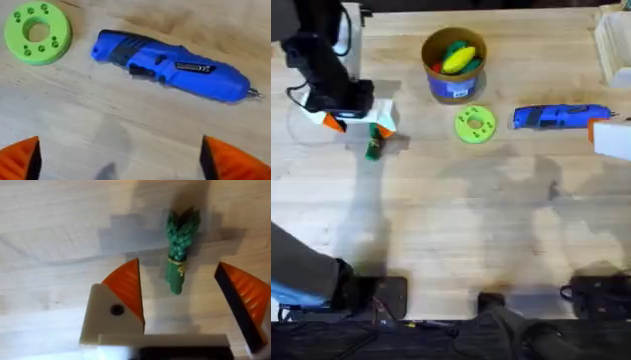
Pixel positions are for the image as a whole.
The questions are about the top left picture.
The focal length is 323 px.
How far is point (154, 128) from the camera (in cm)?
43.1
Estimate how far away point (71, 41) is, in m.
0.46
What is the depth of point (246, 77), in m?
0.40
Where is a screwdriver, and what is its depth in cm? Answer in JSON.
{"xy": [169, 62], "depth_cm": 40.1}
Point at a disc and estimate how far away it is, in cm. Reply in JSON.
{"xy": [39, 33], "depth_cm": 45.5}
